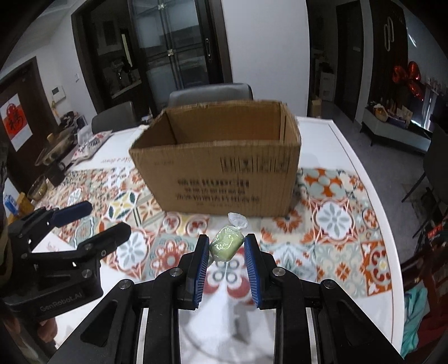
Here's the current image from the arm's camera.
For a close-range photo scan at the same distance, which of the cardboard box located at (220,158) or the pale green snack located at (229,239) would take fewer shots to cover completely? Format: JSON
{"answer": "the pale green snack"}
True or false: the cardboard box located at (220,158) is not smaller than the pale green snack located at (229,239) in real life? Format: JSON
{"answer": "true"}
